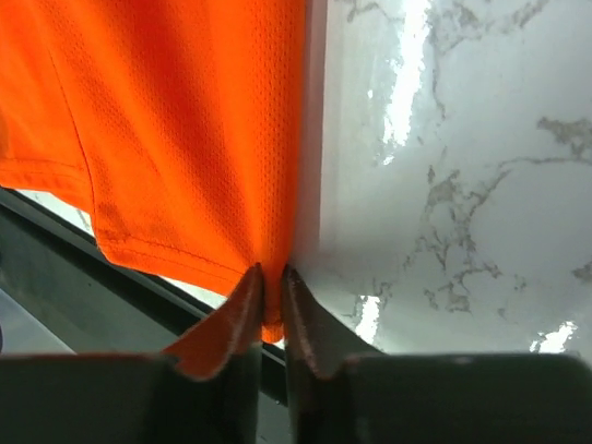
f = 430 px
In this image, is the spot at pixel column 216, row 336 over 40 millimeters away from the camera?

yes

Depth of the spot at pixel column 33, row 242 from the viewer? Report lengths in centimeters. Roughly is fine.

The depth is 30 centimeters.

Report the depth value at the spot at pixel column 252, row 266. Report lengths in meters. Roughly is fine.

The camera is 0.14 meters from the spot at pixel column 252, row 266.

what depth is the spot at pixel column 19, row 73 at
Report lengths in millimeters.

Somewhere near 183 millimeters.

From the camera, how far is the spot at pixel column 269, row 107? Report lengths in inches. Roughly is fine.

4 inches, roughly.

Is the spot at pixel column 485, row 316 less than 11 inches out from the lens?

yes

